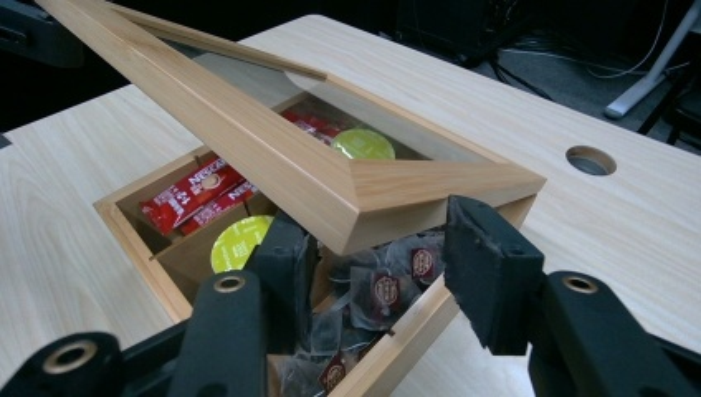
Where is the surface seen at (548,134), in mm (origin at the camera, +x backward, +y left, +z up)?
(-423, -234, 75)

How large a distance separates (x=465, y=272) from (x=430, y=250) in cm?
15.2

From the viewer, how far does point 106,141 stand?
43.4cm

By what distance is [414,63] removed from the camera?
0.547 metres

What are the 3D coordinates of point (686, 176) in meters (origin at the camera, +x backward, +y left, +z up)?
(-0.371, -0.350, 0.023)

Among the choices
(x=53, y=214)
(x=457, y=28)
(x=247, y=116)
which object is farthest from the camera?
(x=457, y=28)

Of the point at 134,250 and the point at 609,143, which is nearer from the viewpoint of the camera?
the point at 134,250

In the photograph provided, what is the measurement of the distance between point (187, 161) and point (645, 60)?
7.070 ft

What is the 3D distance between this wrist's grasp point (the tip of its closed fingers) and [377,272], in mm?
113

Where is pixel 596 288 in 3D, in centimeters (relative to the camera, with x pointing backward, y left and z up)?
(-6.3, -4.3, -1.6)

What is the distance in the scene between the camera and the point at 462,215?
0.273 ft

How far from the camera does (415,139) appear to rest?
275mm

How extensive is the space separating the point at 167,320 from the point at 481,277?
0.901 ft

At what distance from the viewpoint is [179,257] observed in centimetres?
23.9

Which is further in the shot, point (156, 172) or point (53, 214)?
point (53, 214)

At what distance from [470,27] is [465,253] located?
6.076 ft

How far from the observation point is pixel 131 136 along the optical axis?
439 millimetres

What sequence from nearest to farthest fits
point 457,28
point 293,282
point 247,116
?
point 293,282
point 247,116
point 457,28

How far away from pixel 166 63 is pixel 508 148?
368 millimetres

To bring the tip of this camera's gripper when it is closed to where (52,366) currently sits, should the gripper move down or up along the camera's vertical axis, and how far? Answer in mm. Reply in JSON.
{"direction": "down", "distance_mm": 17}

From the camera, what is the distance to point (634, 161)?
388mm

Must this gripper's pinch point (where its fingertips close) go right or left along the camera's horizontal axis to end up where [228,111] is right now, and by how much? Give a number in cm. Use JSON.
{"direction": "left", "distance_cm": 4.2}

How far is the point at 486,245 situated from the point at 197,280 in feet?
0.783

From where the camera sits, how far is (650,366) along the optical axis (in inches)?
1.84

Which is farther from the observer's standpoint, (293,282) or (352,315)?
(352,315)

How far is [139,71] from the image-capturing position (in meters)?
0.136

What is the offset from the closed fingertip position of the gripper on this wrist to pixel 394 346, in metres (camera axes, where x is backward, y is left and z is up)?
(-0.073, -0.014, -0.070)
